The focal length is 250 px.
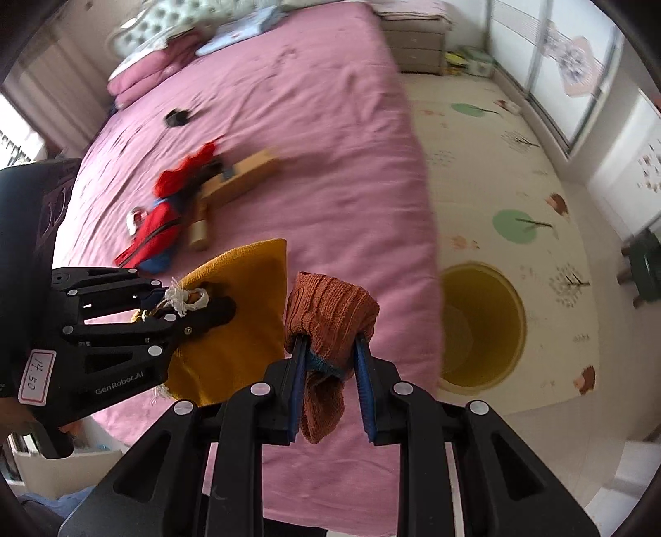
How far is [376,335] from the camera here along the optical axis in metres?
0.26

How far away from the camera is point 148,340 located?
0.10 m

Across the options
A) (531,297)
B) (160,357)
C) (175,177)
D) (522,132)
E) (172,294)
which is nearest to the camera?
(160,357)

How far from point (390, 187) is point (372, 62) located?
43.8cm

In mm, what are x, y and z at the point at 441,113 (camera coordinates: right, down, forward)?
(581, -848, 1020)

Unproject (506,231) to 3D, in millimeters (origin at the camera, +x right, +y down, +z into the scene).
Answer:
(666, -173, 771)

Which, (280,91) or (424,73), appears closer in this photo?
(280,91)

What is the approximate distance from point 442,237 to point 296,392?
86.1cm

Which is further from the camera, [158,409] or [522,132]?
[522,132]

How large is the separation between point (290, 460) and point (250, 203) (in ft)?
1.14

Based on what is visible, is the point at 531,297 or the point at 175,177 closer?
the point at 175,177

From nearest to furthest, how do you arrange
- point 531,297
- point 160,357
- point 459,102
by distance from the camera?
point 160,357, point 531,297, point 459,102

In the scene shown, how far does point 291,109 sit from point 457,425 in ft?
1.79

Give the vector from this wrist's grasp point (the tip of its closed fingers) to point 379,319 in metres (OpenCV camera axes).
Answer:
(0.053, 0.009, 0.137)

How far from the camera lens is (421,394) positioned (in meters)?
0.07

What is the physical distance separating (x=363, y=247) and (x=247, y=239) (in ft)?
0.52

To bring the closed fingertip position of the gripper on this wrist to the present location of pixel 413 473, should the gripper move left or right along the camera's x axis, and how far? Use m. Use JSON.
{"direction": "right", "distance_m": 0.018}

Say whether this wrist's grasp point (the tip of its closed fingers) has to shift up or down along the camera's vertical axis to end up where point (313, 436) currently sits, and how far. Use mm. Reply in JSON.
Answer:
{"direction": "down", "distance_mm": 39}

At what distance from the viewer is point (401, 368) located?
0.24 meters

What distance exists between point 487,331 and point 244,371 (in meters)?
0.68

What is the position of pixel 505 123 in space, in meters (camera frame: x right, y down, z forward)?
(0.960, -0.841, 0.939)

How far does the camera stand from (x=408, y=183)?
1.081ft

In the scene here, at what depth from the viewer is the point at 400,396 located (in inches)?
2.76

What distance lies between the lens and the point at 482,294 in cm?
57.2

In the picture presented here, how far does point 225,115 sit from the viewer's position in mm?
485

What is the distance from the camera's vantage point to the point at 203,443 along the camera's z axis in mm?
59

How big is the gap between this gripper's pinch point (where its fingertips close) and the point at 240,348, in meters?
0.06
